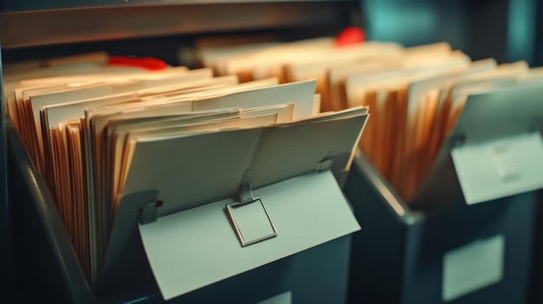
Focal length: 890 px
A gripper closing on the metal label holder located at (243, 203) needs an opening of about 42 mm.
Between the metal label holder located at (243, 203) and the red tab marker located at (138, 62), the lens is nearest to the metal label holder.
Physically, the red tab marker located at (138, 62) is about 84 mm in length.
